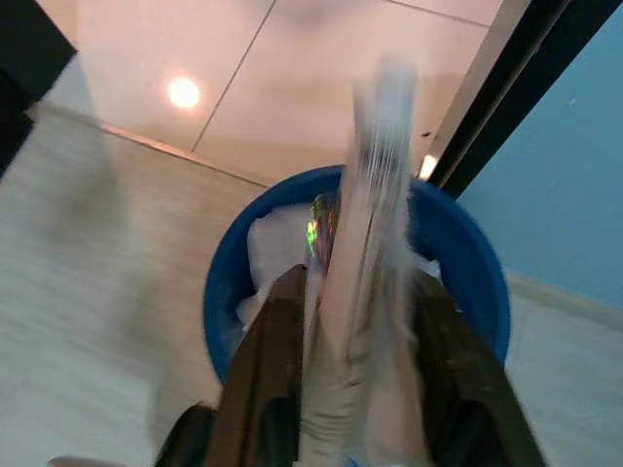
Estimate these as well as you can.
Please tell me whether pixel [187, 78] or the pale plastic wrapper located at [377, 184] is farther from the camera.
pixel [187, 78]

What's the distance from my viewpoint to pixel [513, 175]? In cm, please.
38 cm

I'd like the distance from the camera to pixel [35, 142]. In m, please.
0.80 m

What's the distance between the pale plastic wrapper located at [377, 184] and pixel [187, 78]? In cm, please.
83 cm

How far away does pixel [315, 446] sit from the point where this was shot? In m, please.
0.09 m

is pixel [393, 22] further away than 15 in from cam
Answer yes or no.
yes

